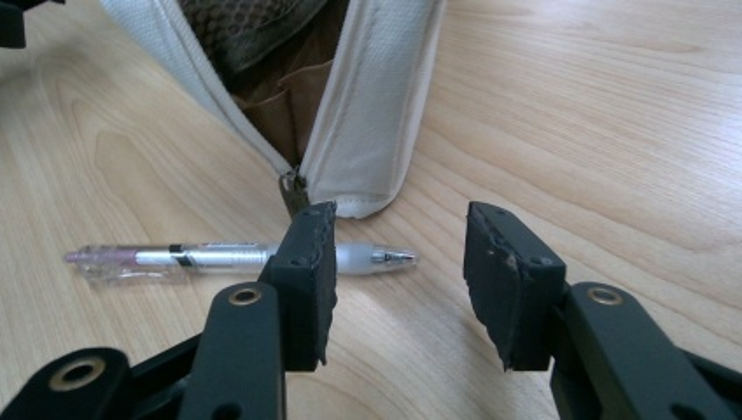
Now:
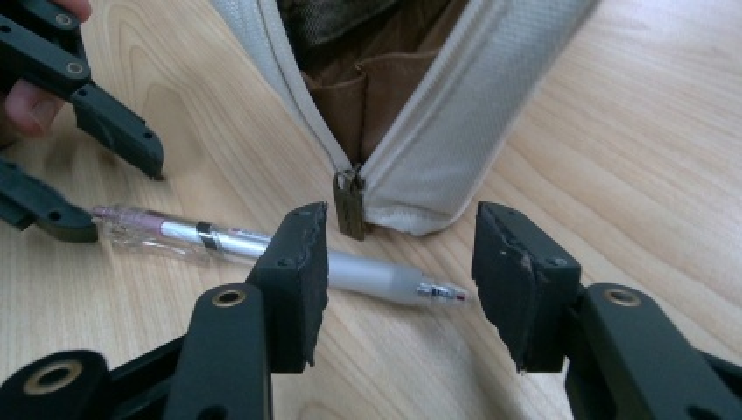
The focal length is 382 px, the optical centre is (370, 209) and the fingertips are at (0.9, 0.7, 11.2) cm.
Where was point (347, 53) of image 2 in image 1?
[272, 73]
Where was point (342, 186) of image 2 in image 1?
[287, 187]
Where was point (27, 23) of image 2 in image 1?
out of view
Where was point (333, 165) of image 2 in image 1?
[276, 170]
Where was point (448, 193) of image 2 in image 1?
[376, 175]
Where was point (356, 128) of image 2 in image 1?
[289, 135]
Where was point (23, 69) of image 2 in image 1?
out of view
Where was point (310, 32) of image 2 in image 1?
[233, 61]
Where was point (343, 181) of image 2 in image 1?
[287, 182]
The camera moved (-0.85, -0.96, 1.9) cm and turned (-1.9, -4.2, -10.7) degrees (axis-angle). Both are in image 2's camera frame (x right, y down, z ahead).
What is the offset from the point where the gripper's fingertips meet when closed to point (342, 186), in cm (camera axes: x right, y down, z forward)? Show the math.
Same point in image 1: (287, 187)
Lens distortion: small
Without the rotation = (287, 187) rotated by (1.9, 4.2, 10.7) degrees = (322, 162)
Shift in y = 162 − 186 = -24 px
Pixels from centre = 162 − 209 = -47 px
Depth = (focal length × move down − pixels from centre × move ahead) / shift = (382 × (-0.96) − (-47) × 1.9) / (-24) = (-366.72 − (-89.3)) / (-24) = -277.42 / (-24) = 11.6 cm
Right of the camera = (x − centre x) × depth / focal length = (342 − 370) × 11.6 / 382 = -0.9 cm
Down from the camera = (y − centre y) × depth / focal length = (186 − 209) × 11.6 / 382 = -0.7 cm
Offset = (right, down, depth) − fingertips = (-0.9, -0.7, 11.6) − (0.9, 0.7, 11.2) = (-1.8, -1.4, 0.4) cm
Is that point where the fingertips would close? maybe
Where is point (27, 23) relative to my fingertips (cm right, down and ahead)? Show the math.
Same point in image 1: out of view, so can't triangulate
Depth ≈ 15.3 cm
Right of the camera = (x − centre x) × depth / focal length = (27 − 370) × 15.3 / 382 = -13.7 cm
Down from the camera = (y − centre y) × depth / focal length = (23 − 209) × 15.3 / 382 = -7.4 cm
Offset = (right, down, depth) − fingertips = (-13.7, -7.4, 15.3) − (0.9, 0.7, 11.2) = (-14.6, -8.1, 4.1) cm
Is that point where the fingertips would close? no
